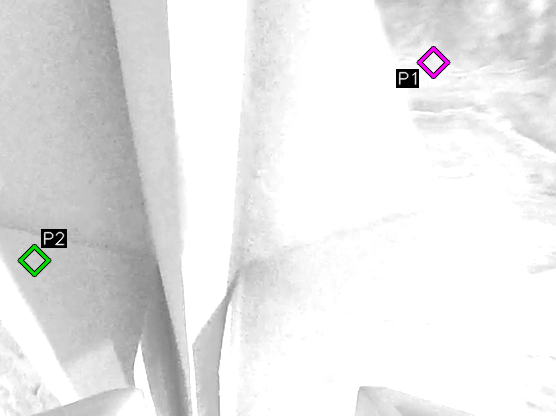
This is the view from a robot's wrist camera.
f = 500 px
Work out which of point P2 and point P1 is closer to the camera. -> Point P2 is the nearer one.
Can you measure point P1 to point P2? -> About 11.3 cm, straight-line.
